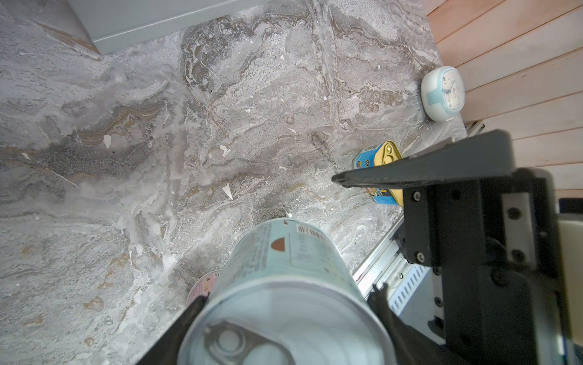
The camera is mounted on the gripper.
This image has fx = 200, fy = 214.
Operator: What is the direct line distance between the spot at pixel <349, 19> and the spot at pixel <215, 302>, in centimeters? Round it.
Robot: 44 centimetres.
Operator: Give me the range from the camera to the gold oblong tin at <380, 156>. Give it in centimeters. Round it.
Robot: 31 centimetres.
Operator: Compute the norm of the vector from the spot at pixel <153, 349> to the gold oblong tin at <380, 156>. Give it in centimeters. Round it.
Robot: 32 centimetres.
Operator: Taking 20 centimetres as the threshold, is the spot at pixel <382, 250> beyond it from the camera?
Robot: Yes.
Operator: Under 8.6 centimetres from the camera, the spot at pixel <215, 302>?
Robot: Yes.
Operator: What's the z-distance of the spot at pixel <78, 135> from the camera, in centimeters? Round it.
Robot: 20 centimetres.
